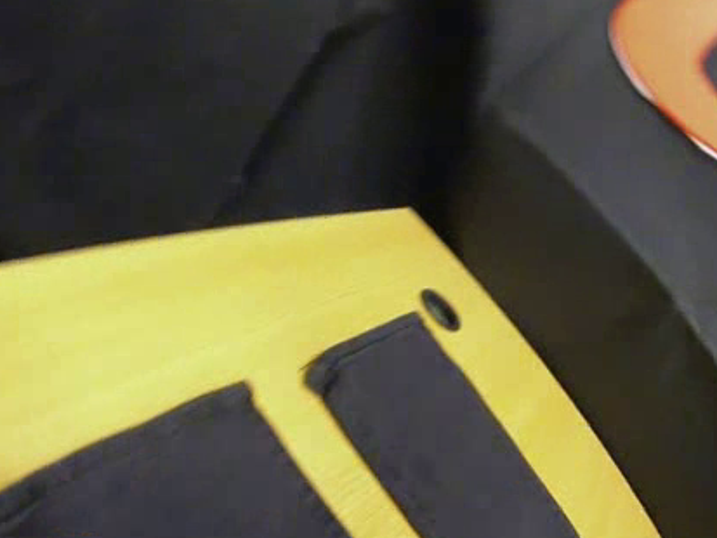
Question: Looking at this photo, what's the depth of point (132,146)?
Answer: Around 65.9cm

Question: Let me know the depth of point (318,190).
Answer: Around 77.5cm

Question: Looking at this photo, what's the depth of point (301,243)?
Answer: Around 42.0cm

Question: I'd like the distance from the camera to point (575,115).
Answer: Around 57.3cm

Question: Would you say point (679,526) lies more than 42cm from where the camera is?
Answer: Yes

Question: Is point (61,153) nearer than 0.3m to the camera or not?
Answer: No

